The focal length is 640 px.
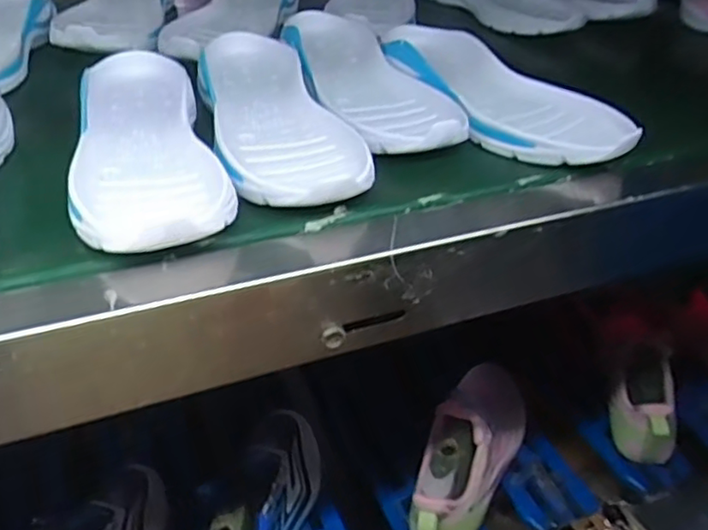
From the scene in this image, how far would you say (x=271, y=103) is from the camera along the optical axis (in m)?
0.529

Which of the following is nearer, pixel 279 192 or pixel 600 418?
pixel 279 192

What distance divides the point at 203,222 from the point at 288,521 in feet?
1.297

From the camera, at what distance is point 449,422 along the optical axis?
0.676 metres

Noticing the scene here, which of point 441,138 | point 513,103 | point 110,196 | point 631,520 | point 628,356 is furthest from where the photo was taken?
point 628,356

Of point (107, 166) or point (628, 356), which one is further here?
point (628, 356)

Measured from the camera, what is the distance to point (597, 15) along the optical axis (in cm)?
79.1

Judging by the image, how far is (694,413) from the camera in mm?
851

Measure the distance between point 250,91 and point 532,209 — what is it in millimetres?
251

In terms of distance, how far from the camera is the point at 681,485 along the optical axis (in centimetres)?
74.6

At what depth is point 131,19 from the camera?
0.687m

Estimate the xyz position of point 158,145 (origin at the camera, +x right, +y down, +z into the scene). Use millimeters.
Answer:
(-141, -86, 466)

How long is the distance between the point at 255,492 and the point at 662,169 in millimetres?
461

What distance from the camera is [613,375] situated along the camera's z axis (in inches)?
31.77

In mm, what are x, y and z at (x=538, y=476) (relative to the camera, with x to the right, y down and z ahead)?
(212, 244, 742)

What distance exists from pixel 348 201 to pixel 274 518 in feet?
1.159

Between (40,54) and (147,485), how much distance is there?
45.4 centimetres

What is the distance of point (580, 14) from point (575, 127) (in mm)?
274

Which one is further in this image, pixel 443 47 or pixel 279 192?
pixel 443 47

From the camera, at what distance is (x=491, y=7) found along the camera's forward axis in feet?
2.617

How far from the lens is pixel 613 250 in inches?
37.03

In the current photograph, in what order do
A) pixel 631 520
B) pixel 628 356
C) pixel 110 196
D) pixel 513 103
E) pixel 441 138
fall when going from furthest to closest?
1. pixel 628 356
2. pixel 631 520
3. pixel 513 103
4. pixel 441 138
5. pixel 110 196

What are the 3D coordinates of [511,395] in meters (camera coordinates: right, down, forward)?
(0.194, 0.161, 0.793)
